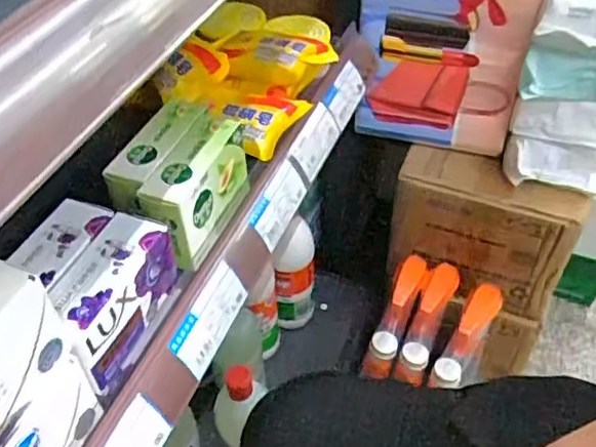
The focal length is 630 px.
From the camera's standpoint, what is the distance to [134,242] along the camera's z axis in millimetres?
363

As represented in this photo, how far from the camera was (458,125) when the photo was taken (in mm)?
764

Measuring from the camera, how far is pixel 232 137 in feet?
1.463

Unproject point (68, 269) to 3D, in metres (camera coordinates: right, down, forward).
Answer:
(-0.129, 0.026, 0.350)

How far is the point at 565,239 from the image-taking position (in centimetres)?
72.9

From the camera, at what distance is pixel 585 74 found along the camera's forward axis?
650mm

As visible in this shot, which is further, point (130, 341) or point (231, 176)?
point (231, 176)

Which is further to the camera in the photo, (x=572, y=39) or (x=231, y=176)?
(x=572, y=39)

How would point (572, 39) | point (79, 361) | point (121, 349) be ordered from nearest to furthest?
point (79, 361) < point (121, 349) < point (572, 39)

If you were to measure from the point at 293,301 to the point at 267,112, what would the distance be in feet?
1.433

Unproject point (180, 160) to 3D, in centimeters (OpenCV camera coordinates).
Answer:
(-7.9, -4.2, 41.9)

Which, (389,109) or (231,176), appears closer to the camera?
(231,176)

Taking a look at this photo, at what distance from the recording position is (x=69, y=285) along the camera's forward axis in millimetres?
342

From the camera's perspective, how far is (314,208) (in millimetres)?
939

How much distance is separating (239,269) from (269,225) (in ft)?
0.968

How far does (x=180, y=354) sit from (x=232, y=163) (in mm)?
140

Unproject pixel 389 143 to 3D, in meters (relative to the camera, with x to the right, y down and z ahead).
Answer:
(0.124, -0.109, 0.848)

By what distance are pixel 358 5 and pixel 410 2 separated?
6.2cm

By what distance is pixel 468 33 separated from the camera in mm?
730

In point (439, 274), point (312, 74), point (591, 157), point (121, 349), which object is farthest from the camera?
point (439, 274)

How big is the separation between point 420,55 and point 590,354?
59.6 cm

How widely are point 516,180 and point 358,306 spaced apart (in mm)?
331

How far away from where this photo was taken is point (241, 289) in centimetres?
46.2
